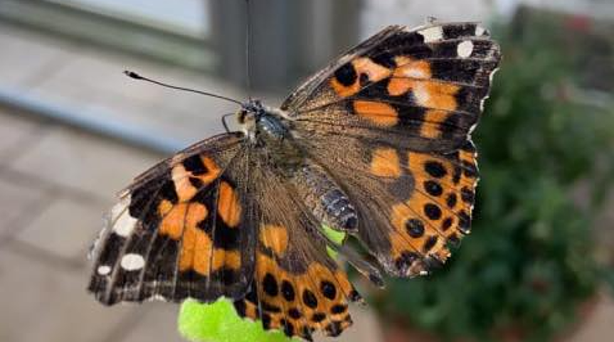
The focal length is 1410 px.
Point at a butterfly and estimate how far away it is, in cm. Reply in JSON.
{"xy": [314, 179], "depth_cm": 18.7}
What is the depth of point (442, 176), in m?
0.18
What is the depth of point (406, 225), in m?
0.18
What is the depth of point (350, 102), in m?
0.18
